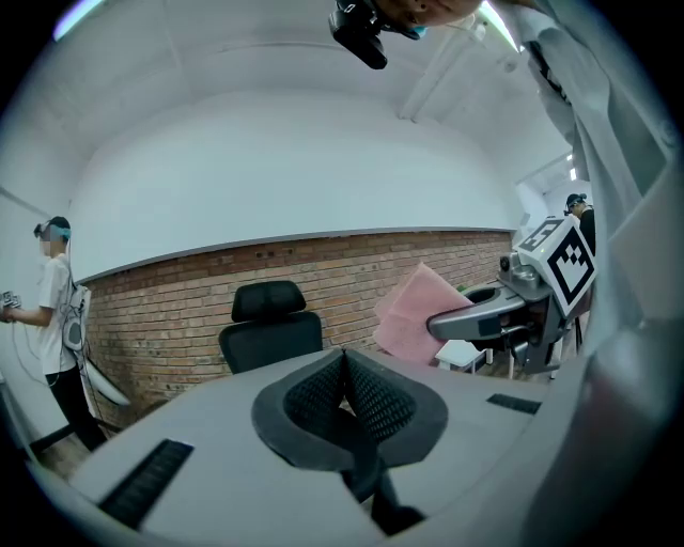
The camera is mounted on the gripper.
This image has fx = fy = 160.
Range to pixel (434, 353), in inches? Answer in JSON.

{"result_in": 6.7}

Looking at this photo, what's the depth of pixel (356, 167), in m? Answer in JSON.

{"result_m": 1.036}

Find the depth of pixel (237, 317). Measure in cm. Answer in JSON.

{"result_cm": 67.0}

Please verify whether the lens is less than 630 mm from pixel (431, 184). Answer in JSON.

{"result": false}

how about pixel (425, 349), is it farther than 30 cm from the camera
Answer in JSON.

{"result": false}

